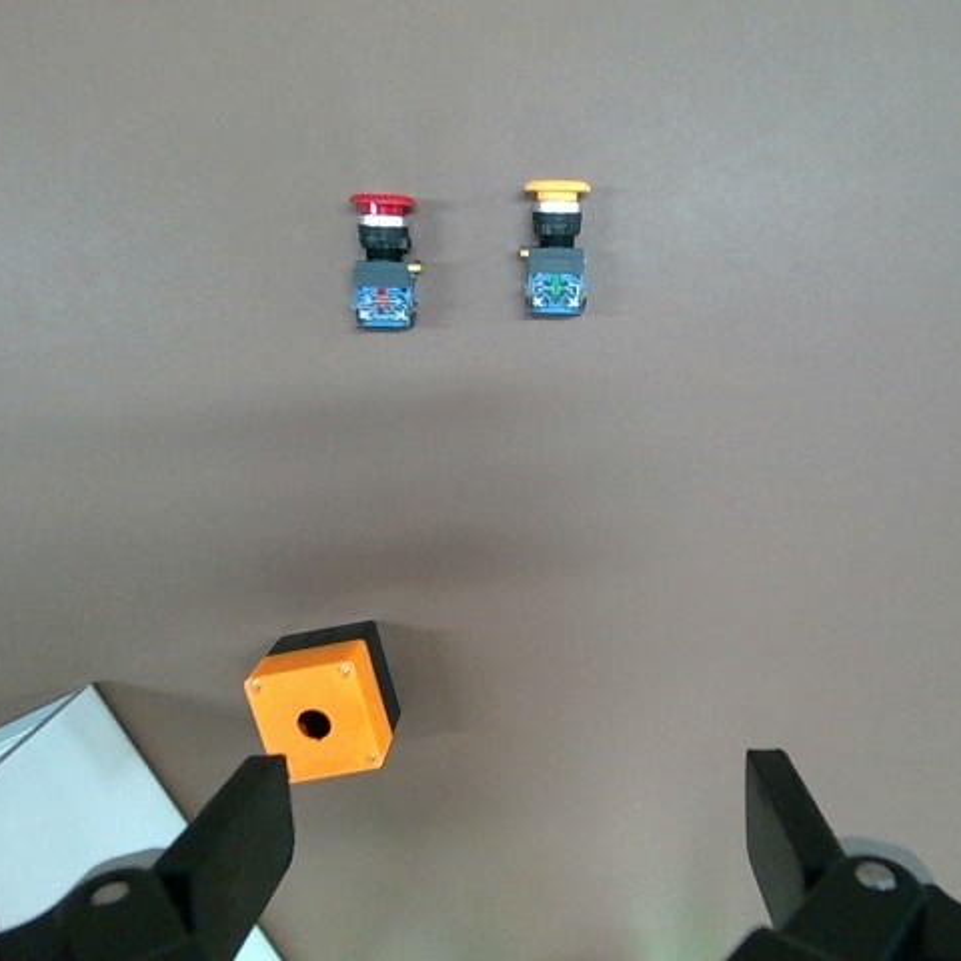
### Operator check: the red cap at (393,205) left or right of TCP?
left

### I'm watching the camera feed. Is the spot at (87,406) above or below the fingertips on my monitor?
above

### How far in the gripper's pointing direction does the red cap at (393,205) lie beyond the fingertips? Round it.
approx. 12 in

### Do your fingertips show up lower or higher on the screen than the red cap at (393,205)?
lower

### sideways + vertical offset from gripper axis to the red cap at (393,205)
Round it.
3 in left; 7 in up

